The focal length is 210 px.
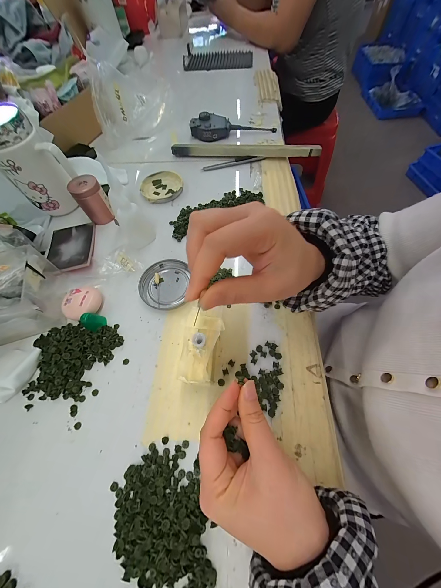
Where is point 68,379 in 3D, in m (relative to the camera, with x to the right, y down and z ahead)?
(-0.178, 0.099, 0.247)

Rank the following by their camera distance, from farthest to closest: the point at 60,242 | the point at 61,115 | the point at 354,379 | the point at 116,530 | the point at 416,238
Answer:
the point at 61,115
the point at 60,242
the point at 354,379
the point at 416,238
the point at 116,530

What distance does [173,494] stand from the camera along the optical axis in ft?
0.651

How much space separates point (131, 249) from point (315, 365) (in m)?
0.309

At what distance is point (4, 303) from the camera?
0.849 feet

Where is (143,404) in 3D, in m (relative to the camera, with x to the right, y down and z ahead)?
(-0.087, 0.124, 0.238)

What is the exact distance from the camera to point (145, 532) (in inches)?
7.14

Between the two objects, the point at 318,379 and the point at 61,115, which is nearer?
the point at 318,379

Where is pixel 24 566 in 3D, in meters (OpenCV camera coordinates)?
(-0.170, 0.236, 0.184)

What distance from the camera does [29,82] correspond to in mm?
383

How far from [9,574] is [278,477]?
252mm

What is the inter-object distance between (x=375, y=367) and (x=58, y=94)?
2.345ft

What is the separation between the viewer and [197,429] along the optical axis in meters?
0.225

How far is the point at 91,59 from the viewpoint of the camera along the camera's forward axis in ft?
1.967

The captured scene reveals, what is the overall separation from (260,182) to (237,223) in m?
0.311

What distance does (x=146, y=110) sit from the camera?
1.647 feet

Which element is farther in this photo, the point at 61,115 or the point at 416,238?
the point at 61,115

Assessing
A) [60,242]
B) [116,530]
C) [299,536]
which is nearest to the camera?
[299,536]

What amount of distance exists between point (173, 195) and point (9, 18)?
2.088 ft

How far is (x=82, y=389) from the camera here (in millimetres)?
247

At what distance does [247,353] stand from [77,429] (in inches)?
8.04

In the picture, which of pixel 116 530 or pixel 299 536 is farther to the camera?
pixel 116 530

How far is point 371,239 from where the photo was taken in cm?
26.1
